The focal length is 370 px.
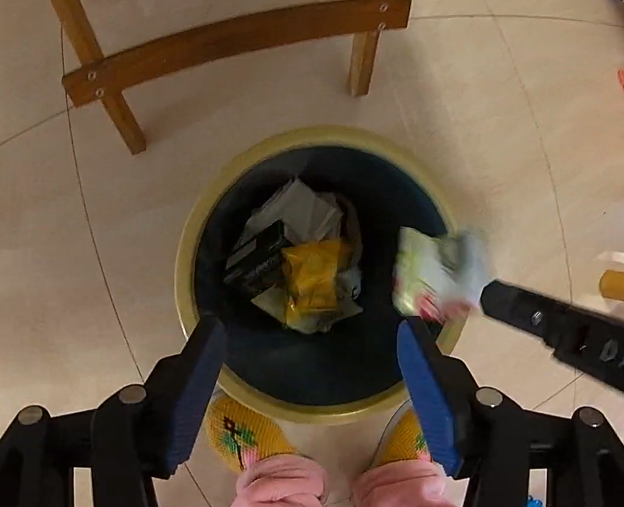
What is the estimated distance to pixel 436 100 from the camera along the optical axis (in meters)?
0.535

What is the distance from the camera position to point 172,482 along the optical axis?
515 mm

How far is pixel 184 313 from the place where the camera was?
259mm

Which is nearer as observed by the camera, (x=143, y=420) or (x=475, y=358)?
(x=143, y=420)

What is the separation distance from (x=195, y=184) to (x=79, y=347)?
0.318 m

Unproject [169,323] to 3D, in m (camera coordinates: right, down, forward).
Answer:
(-0.205, 0.103, 0.500)

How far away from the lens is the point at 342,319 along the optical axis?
1.519ft

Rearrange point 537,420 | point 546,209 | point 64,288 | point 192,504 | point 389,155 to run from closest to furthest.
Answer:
point 537,420 → point 389,155 → point 64,288 → point 192,504 → point 546,209

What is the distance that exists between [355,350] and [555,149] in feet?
1.818

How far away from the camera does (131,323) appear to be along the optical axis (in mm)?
492

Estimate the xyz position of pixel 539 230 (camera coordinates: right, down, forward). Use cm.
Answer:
(42.0, -3.7, 58.6)

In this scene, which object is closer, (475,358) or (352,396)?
(352,396)

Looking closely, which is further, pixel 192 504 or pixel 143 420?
pixel 192 504

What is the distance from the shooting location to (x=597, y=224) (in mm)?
617

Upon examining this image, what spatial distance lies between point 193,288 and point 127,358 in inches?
12.85

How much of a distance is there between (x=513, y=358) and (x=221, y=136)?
2.059ft

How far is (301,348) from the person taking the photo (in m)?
0.411

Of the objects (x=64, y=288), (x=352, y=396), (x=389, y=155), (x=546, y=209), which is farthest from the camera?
(x=546, y=209)

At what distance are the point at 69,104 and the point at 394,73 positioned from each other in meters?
0.517

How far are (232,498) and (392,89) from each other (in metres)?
0.736

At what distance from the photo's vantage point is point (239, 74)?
1.589 ft

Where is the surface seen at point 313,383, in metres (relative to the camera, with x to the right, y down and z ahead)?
(0.002, 0.127, 0.343)

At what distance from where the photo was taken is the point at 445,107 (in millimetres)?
538
